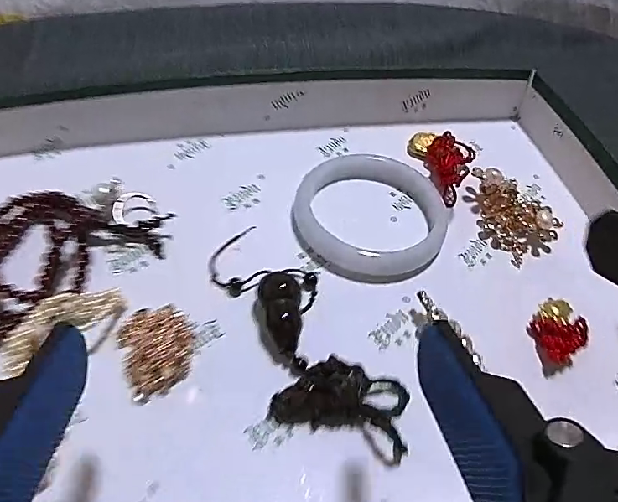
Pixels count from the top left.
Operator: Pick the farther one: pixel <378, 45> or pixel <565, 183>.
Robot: Pixel <378, 45> is further away.
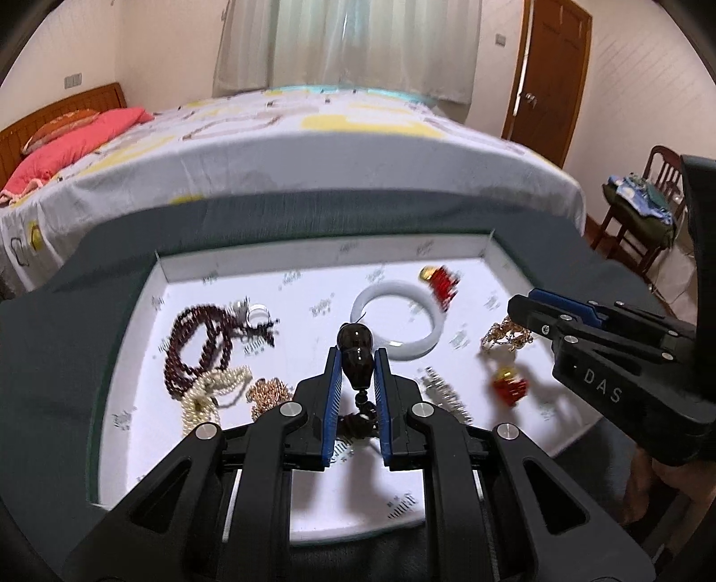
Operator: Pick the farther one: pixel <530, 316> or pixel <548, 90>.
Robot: Pixel <548, 90> is further away.
